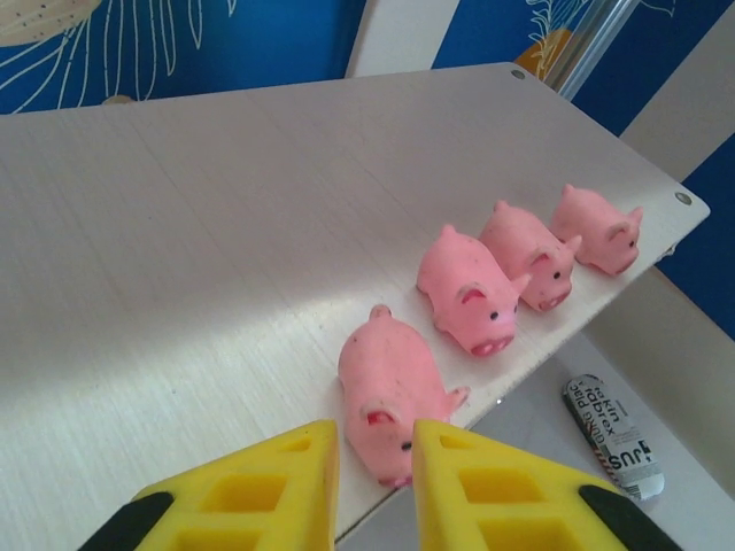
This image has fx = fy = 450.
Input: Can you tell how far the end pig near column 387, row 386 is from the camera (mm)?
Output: 124 millimeters
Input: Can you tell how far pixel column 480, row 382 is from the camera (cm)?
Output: 16.4 centimeters
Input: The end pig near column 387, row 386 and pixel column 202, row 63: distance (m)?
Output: 0.385 meters
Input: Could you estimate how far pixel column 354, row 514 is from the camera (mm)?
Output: 123 millimeters
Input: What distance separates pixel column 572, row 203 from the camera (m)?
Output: 0.226 meters
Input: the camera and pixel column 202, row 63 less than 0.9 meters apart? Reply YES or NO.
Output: YES
